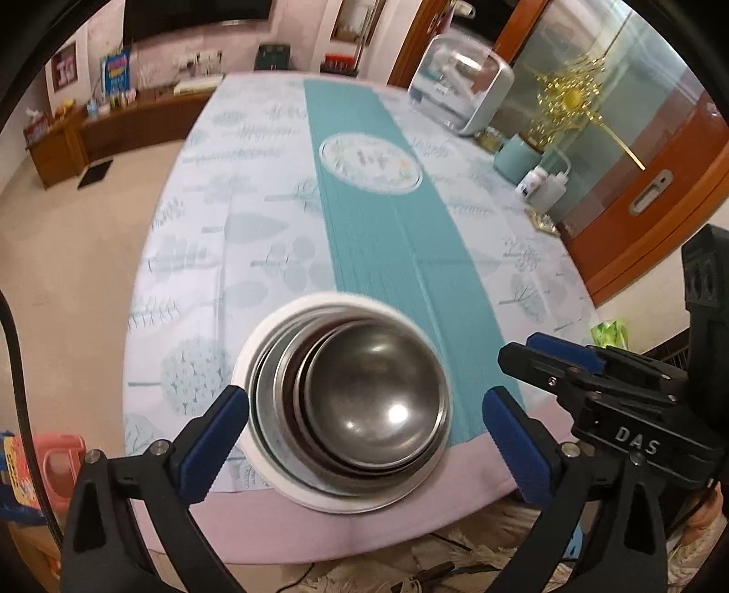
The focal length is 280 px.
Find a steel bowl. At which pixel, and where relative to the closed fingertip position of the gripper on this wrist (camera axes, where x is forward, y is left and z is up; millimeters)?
(374, 402), offset (69, -8, -34)

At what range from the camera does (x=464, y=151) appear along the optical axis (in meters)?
0.642

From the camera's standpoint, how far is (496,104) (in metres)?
0.601

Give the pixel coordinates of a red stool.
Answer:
[59, 470]

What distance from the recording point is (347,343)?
20.4cm

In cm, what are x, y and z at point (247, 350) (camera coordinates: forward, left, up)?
(25.0, 11.1, -3.9)

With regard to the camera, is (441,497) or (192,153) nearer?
(441,497)

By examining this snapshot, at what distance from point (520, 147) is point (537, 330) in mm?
494

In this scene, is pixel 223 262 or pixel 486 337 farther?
pixel 486 337

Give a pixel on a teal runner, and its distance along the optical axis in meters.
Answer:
(387, 228), 0.402 meters

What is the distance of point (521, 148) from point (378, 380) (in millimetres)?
707

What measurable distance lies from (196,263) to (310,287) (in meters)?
0.145

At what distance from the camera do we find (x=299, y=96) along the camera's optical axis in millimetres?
563

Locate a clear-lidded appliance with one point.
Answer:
[460,91]

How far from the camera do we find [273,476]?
0.205 metres

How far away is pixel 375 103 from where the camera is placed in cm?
64.4

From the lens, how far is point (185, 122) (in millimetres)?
1275

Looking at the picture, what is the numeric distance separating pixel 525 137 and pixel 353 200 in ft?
1.784

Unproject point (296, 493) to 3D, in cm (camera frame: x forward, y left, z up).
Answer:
(20.3, 5.9, -16.2)

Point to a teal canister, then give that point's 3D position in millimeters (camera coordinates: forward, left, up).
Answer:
(517, 155), at (572, -405, 402)

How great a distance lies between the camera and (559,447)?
0.217 feet

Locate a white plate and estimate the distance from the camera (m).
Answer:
(255, 347), 0.253 m
